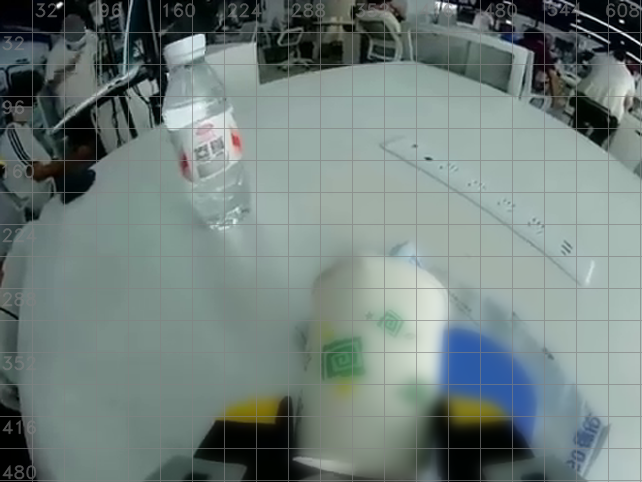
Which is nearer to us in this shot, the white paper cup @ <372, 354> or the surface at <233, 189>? white paper cup @ <372, 354>
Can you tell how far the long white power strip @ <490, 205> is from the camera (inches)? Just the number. 10.9
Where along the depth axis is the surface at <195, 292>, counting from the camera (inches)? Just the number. 8.8
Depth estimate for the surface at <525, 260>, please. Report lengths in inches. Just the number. 8.7
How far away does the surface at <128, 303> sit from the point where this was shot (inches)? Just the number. 8.7
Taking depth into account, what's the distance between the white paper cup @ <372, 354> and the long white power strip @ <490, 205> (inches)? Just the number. 10.4
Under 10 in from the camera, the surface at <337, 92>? No
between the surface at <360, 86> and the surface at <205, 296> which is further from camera surface at <360, 86>
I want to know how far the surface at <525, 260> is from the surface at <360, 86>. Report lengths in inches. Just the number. 20.7
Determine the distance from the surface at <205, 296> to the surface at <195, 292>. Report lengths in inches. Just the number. 0.4
